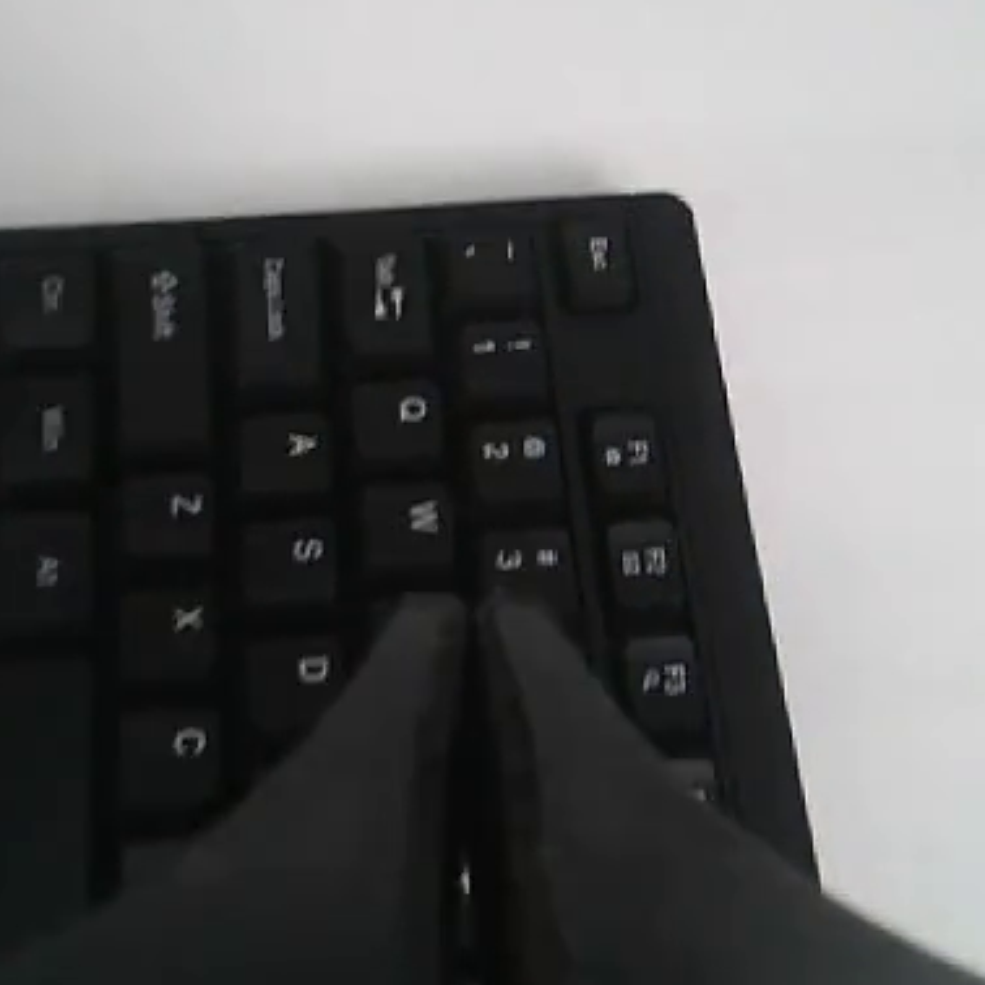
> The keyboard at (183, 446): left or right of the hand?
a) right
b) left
b
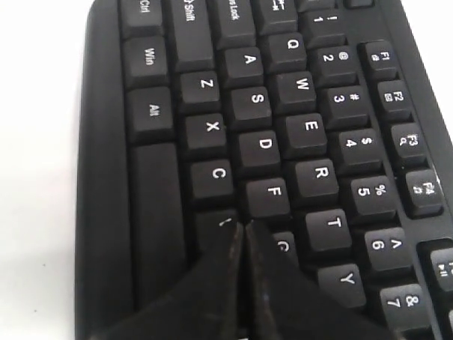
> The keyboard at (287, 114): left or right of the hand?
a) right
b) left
a
